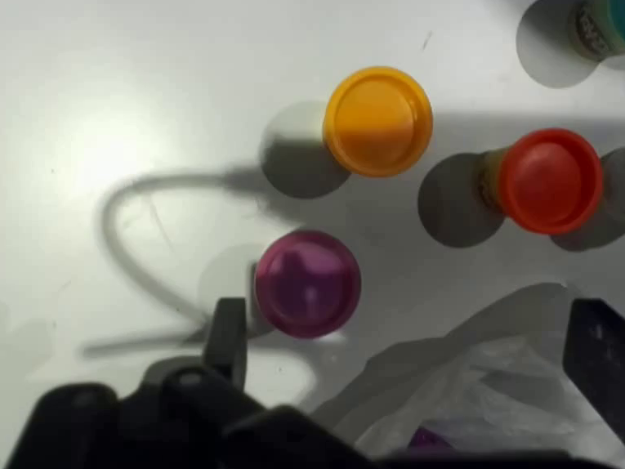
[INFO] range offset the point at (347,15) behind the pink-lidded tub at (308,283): 1.7 inches
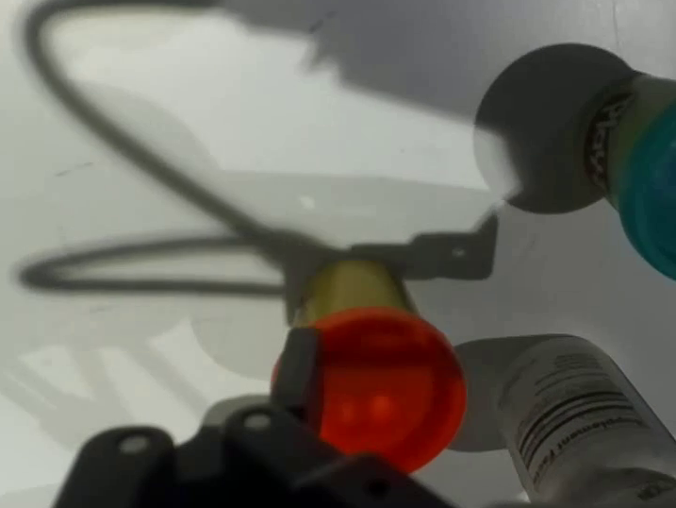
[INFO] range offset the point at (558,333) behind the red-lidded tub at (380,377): 2.4 inches
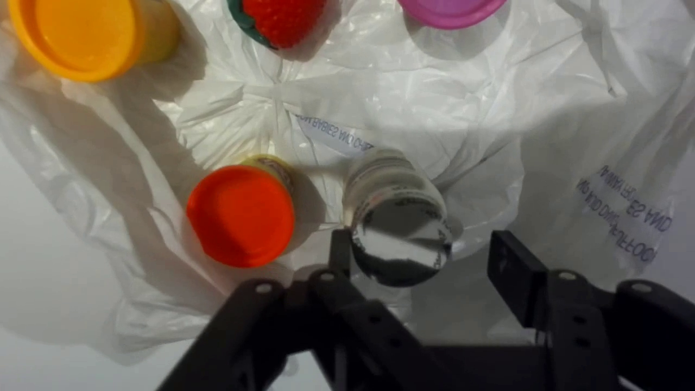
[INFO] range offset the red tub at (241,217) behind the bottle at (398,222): 1.6 inches
